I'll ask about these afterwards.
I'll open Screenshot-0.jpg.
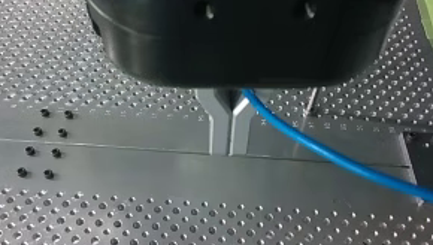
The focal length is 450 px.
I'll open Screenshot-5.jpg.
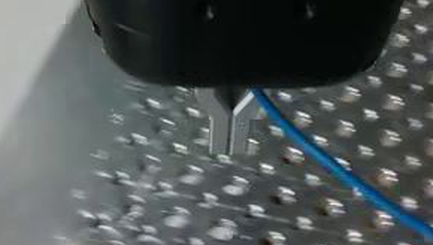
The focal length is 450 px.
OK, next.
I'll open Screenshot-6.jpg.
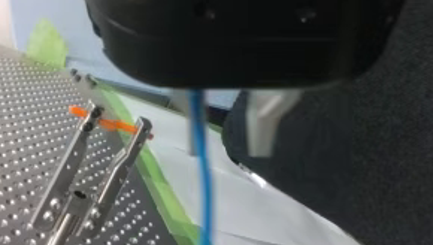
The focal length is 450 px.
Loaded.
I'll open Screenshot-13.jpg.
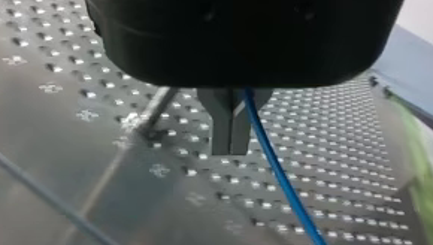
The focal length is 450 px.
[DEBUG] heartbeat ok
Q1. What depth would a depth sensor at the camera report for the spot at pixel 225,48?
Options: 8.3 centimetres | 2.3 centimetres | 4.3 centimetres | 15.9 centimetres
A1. 8.3 centimetres

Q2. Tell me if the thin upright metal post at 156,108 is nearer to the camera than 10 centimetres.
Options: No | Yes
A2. No

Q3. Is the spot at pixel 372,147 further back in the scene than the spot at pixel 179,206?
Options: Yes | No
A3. Yes

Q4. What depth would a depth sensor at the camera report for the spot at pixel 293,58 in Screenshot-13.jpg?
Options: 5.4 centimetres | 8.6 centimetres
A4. 8.6 centimetres

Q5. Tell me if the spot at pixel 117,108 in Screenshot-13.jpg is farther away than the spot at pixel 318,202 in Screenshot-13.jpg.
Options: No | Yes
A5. No

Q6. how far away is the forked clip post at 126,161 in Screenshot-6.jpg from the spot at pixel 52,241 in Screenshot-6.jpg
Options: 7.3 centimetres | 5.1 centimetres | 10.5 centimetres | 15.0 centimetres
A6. 5.1 centimetres

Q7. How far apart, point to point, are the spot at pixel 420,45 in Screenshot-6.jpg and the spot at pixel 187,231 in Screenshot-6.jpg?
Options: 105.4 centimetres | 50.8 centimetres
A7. 50.8 centimetres

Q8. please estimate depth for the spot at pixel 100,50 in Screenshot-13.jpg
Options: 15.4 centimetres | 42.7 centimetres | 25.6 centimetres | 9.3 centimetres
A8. 25.6 centimetres

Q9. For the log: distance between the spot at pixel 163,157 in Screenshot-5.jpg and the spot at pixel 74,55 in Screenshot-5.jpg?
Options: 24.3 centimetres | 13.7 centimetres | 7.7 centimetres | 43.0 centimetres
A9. 7.7 centimetres

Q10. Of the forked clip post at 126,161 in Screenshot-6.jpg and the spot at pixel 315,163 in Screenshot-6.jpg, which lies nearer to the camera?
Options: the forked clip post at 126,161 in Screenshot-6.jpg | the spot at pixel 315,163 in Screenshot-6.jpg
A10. the forked clip post at 126,161 in Screenshot-6.jpg

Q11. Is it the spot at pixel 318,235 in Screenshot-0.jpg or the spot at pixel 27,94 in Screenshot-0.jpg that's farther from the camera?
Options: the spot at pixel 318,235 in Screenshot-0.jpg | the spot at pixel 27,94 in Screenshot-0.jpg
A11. the spot at pixel 27,94 in Screenshot-0.jpg

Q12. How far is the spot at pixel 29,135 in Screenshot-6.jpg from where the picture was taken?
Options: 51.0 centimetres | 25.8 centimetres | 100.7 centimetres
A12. 51.0 centimetres

